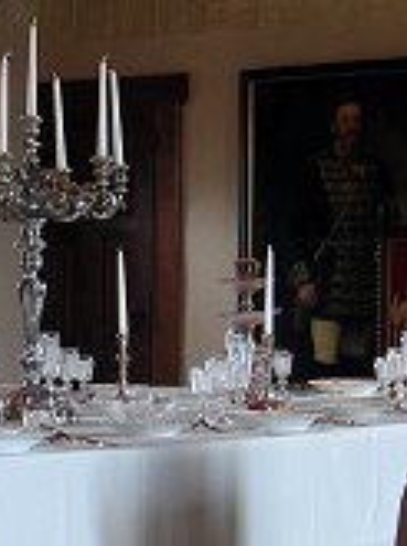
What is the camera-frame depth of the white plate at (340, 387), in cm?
610.2
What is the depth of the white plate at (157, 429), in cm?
424.6
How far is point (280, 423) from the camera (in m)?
4.508
